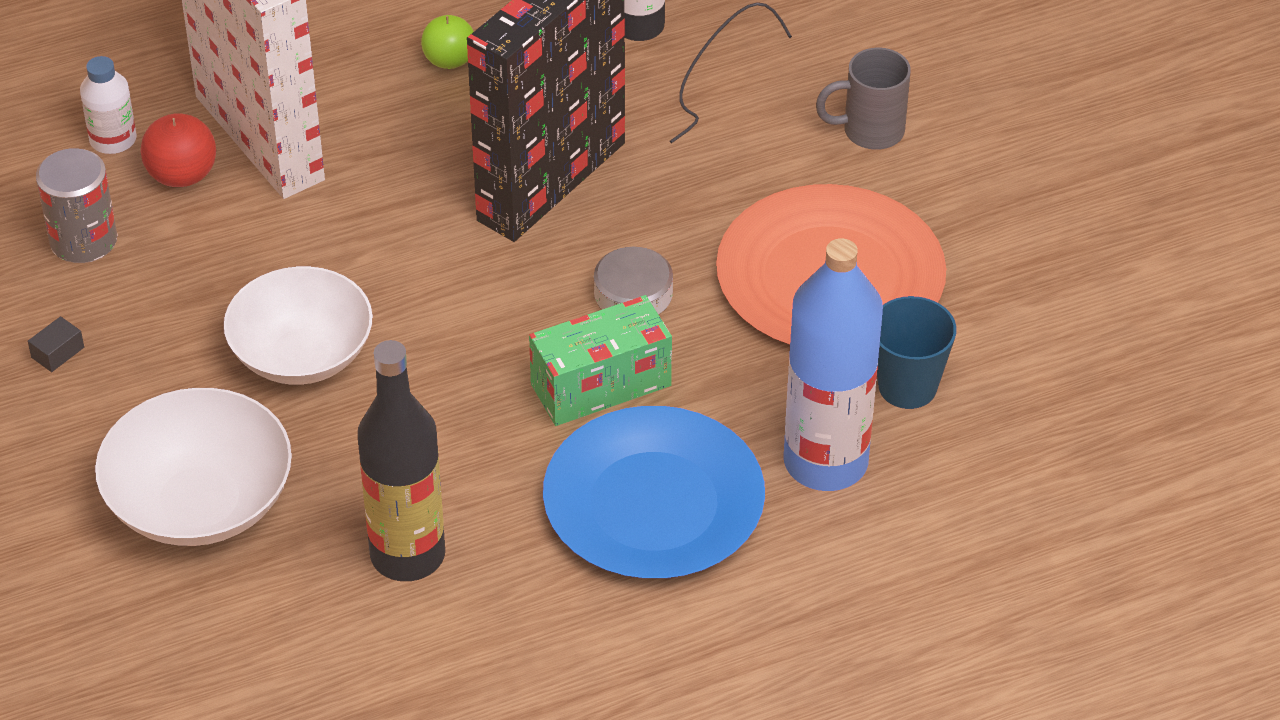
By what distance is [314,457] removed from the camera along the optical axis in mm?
3121

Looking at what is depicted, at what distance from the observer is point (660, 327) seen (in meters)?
3.134

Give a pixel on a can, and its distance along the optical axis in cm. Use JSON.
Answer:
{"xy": [633, 278], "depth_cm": 324.1}

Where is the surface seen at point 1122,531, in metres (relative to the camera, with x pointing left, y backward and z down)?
(-0.487, -3.059, 0.173)

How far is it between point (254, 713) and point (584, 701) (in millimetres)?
317

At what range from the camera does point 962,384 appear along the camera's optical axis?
3.189 metres

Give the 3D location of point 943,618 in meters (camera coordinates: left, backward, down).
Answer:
(-0.299, -2.986, 0.255)

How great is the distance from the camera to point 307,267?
3227mm

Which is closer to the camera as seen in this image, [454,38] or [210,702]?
[210,702]

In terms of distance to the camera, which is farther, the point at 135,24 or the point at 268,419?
the point at 135,24

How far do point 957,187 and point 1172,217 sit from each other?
0.785 feet

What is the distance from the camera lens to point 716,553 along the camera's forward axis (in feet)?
9.898

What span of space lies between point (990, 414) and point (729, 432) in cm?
27.8

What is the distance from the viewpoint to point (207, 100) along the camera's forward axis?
344.4 centimetres

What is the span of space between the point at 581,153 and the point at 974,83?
1.579 ft

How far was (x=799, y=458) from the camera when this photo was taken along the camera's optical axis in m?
3.072

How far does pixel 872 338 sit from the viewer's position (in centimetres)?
294.1

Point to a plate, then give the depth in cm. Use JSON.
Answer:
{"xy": [654, 491], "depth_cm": 308.7}

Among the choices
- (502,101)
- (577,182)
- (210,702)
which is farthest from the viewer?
(577,182)
